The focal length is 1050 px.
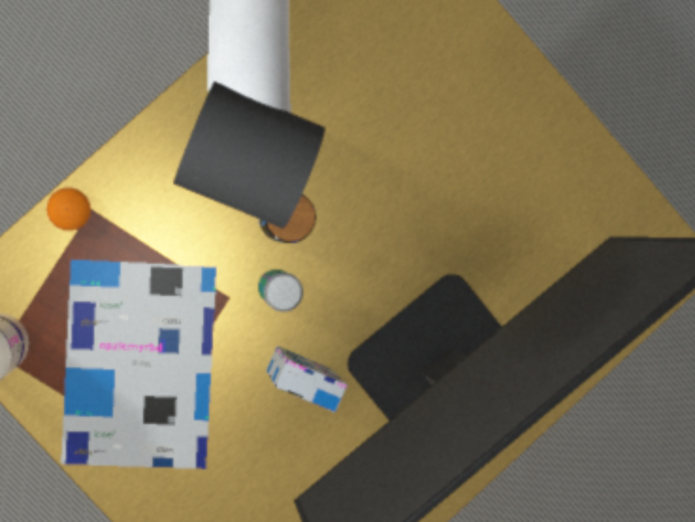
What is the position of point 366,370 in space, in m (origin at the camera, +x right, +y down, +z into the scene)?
(0.027, 0.161, 1.554)

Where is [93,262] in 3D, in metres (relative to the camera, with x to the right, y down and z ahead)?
(-0.367, 0.003, 1.497)

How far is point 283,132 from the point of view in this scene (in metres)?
0.93

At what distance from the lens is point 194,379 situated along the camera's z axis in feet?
5.00

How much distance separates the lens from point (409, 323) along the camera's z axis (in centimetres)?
156.2

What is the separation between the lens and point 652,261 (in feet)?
4.14

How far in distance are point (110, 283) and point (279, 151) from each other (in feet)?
2.16

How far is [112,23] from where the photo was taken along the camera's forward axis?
2.12 meters

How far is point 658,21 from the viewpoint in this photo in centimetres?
229.5

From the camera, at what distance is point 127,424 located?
1512mm

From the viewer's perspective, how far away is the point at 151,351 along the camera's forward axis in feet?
4.97

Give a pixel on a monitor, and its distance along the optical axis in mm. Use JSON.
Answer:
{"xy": [483, 385], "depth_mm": 1292}

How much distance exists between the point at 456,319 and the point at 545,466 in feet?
2.75

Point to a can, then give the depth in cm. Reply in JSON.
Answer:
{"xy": [279, 291], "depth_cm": 140.7}

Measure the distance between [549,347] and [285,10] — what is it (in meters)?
0.51

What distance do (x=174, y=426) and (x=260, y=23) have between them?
2.396 feet
